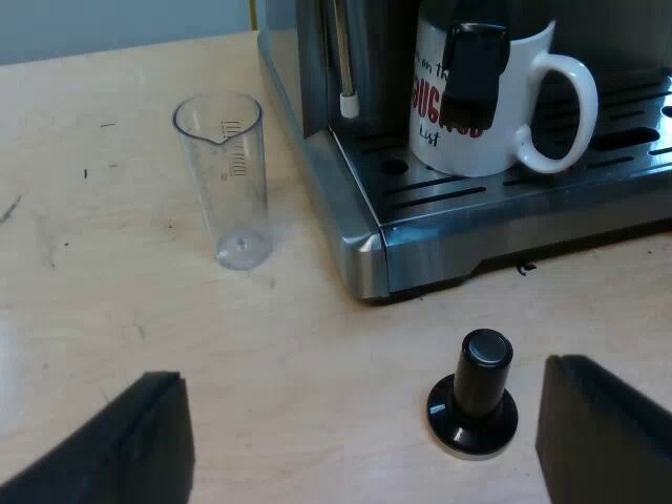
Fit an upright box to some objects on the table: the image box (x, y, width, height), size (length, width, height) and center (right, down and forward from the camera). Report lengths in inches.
black coffee tamper: [427, 330, 91, 128]; [1.9, 1.5, 2.7]; [2.9, 2.9, 13.0] in

